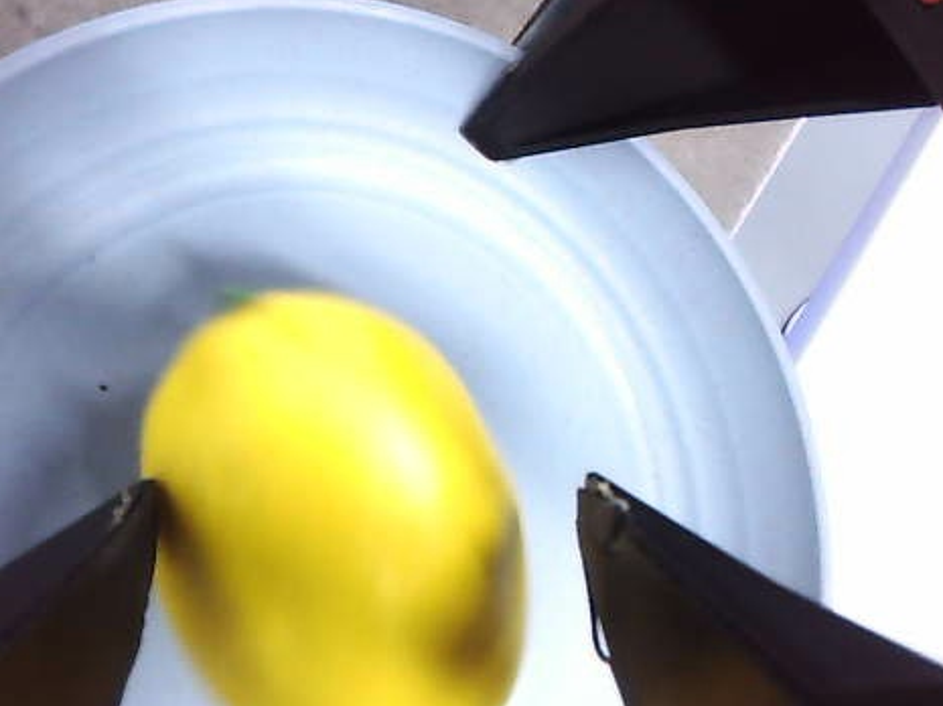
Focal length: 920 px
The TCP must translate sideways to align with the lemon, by 0.4 cm to the left.
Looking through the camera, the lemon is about 12.3 cm away.
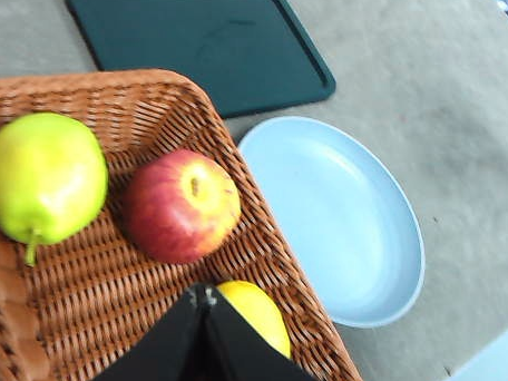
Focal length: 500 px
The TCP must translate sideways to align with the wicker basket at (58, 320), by 8.7 cm to the left.
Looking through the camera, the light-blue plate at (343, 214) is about 48.0 cm away.
